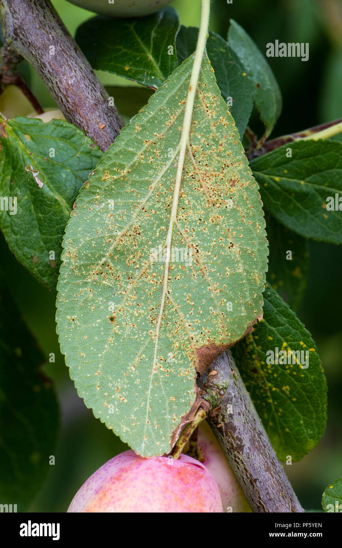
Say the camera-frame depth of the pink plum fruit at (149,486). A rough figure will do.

6 inches from the camera.

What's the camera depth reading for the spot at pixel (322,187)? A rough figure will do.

8 inches or so.

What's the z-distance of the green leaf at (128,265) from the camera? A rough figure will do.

Its depth is about 7 inches.

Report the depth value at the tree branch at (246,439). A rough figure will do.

7 inches.

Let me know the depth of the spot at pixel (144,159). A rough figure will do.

About 7 inches.

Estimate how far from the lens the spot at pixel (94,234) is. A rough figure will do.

That's 7 inches.

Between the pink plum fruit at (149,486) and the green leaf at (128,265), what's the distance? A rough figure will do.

Roughly 2 inches.

